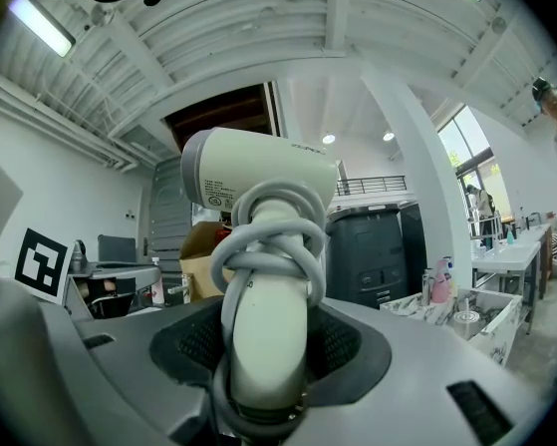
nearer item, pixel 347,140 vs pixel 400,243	pixel 400,243
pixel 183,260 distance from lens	71.1 cm
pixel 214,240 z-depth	109.2 cm
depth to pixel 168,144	165.8 cm
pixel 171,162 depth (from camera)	113.1 cm
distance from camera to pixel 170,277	96.6 cm
